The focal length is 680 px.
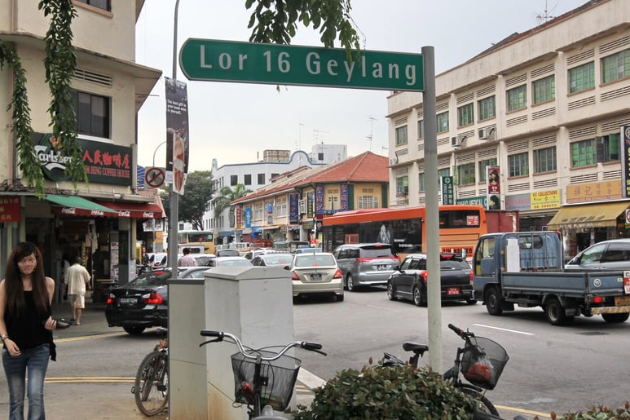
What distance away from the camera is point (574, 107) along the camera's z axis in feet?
116

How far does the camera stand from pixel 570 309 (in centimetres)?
1410

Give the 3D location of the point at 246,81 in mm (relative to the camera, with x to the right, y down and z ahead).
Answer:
(-520, -972, 5156)

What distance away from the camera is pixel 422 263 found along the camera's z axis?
68.6 feet

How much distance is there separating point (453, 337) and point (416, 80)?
8691 millimetres

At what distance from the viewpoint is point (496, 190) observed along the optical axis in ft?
134

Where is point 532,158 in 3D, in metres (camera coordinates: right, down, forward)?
(12.27, -2.90, 38.82)

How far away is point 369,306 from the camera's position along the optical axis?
20.6m

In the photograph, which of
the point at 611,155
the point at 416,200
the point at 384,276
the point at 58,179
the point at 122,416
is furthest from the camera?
the point at 416,200

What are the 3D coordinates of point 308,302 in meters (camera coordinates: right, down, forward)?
(-0.22, 3.09, 22.59)

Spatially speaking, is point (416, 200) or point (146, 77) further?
point (416, 200)

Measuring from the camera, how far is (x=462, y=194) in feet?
149

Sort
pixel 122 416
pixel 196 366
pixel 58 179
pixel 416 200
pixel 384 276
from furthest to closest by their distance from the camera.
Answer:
pixel 416 200, pixel 384 276, pixel 58 179, pixel 122 416, pixel 196 366

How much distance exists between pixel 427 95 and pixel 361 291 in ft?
70.1

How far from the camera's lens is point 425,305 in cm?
2015

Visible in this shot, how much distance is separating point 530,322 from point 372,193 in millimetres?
49581

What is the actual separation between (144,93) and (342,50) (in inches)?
741

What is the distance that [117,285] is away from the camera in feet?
72.0

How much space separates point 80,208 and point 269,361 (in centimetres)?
1413

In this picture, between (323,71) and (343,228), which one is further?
(343,228)

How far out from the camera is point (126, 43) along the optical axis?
19907mm

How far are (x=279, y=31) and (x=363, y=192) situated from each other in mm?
59207

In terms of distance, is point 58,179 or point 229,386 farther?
point 58,179
